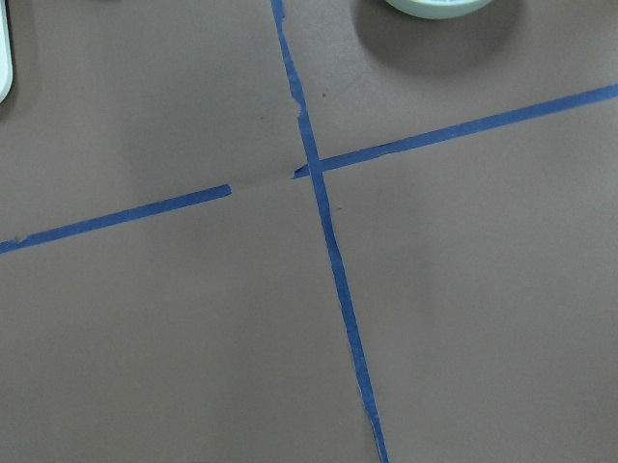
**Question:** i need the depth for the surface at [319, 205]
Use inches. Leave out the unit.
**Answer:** 14.2

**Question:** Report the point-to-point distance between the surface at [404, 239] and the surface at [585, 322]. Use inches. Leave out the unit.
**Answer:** 5.8

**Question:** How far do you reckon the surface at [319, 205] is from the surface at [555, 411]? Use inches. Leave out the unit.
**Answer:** 9.3

